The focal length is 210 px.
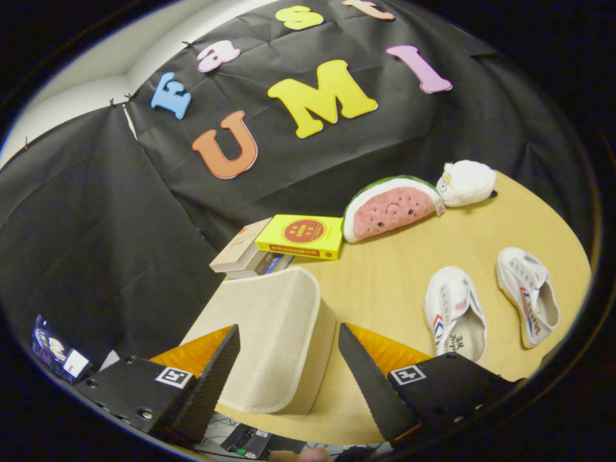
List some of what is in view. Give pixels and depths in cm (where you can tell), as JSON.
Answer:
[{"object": "yellow book", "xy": [302, 236], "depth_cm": 63.6}, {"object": "watermelon-slice plush", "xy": [391, 208], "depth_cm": 52.5}, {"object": "beige fabric storage box", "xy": [268, 333]}, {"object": "wooden table", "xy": [384, 282], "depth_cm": 42.4}, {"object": "white plush toy", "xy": [466, 183]}]

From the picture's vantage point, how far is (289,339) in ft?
0.730

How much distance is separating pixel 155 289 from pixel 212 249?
0.437 m

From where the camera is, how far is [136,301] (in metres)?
0.654

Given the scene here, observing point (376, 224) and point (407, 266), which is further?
point (376, 224)

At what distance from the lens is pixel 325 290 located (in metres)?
0.489

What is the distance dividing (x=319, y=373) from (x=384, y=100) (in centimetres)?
94.1

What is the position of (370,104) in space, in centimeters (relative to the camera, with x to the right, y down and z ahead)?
(24.9, -55.0, 61.8)

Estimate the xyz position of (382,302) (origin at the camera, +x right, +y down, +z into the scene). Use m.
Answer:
(0.153, 0.164, 0.375)

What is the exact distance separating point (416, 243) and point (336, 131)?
555mm

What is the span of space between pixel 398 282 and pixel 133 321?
1080 millimetres

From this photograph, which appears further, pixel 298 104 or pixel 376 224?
pixel 298 104

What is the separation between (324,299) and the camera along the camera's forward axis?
0.459 metres

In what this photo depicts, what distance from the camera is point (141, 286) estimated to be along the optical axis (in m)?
0.698

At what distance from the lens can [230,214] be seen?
3.279ft

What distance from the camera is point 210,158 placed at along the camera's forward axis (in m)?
0.862

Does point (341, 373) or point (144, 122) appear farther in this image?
point (144, 122)

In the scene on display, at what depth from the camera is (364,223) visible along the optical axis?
559 millimetres
